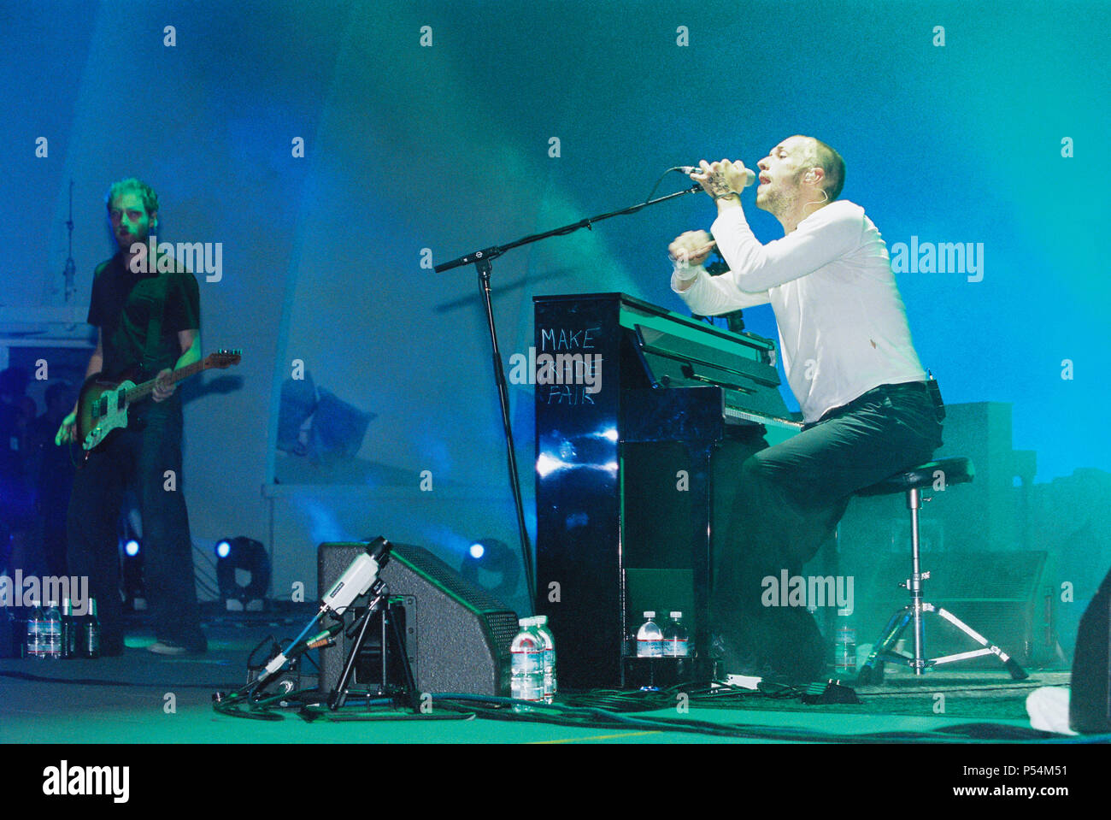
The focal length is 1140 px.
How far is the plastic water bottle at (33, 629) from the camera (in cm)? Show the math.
Edges: (33, 607), (31, 657)
Physical size ≈ 21.4 cm
Apparent size = √((33 − 31)² + (657 − 607)²) = 50 px
Depth = focal length × physical size / apparent size = 1140 × 21.4 / 50 = 487.9 cm
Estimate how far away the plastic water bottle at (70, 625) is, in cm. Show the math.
Edges: (68, 599), (69, 658)
Physical size ≈ 25.0 cm
Apparent size = √((69 − 68)² + (658 − 599)²) = 59 px
Depth = focal length × physical size / apparent size = 1140 × 25.0 / 59 = 483.1 cm
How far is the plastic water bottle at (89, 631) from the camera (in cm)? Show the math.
Edges: (93, 598), (89, 658)
Physical size ≈ 25.5 cm
Apparent size = √((93 − 89)² + (658 − 598)²) = 60 px
Depth = focal length × physical size / apparent size = 1140 × 25.5 / 60 = 484.5 cm
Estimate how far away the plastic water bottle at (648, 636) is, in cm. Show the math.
Edges: (649, 610), (649, 657)
Physical size ≈ 14.7 cm
Apparent size = 657 − 610 = 47 px
Depth = focal length × physical size / apparent size = 1140 × 14.7 / 47 = 356.6 cm
